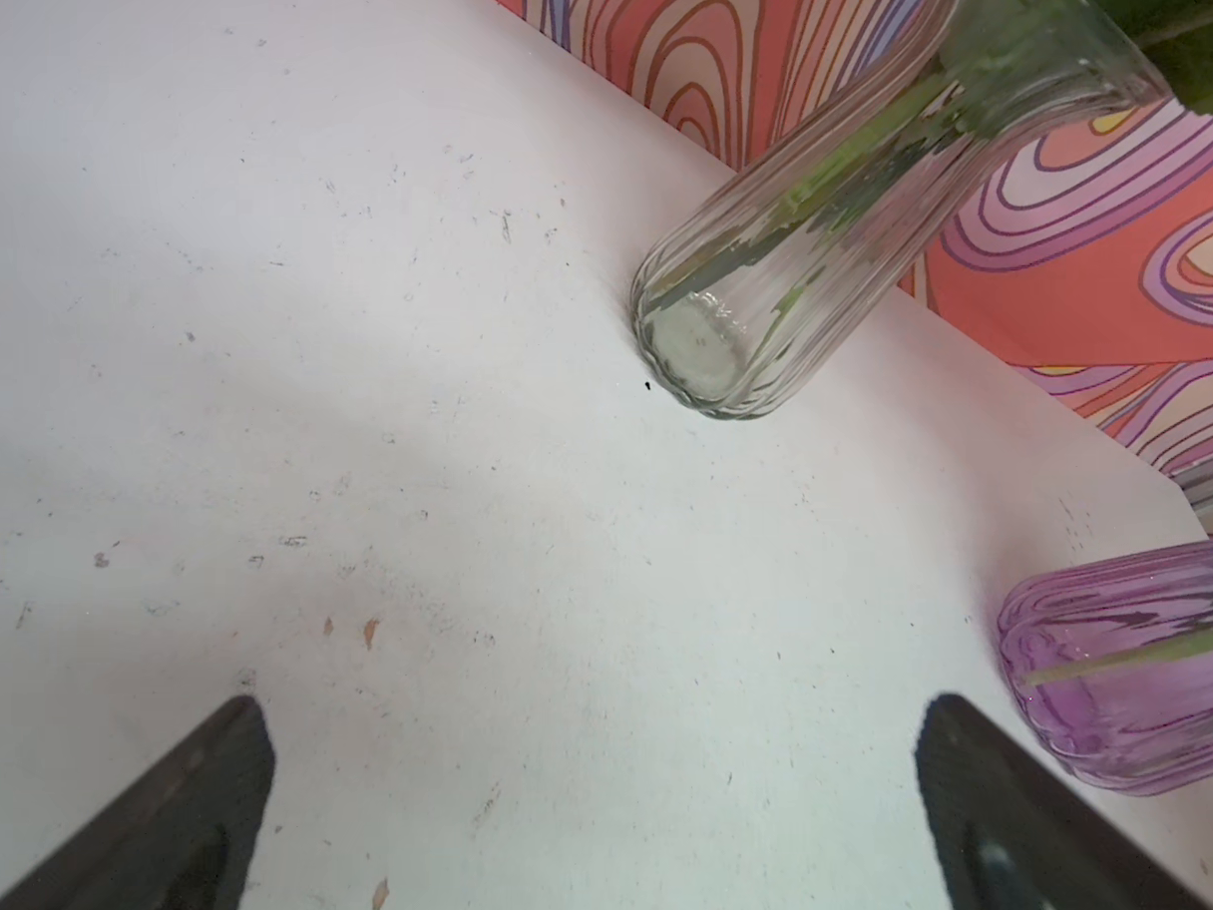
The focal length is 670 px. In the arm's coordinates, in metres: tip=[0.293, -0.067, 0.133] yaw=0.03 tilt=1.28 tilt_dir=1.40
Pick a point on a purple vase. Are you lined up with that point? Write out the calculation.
Purple vase: pixel (1164, 670)
Spot straight below the gripper: (326, 863)
Offset right in the image ≈ 0.351 m
Offset up in the image ≈ 0.087 m
Image right, in the arm's axes = (cos(yaw), sin(yaw)) = (cos(0.03), sin(0.03)) = (1.000, 0.030)
Image up, in the arm's axes = (-sin(yaw), cos(yaw)) = (-0.030, 1.000)
Move = offset right × image right + offset up × image up = 0.351 × (1.000, 0.030) + 0.087 × (-0.030, 1.000) = (0.348, 0.098) m
New position = tip + move = (0.293, -0.067) + (0.348, 0.098) = (0.641, 0.031) m
Length of the move = √(0.348² + 0.098²) = 0.362 m
Lined up (within 0.02 m)? 0.362 ≥ 0.02, so no
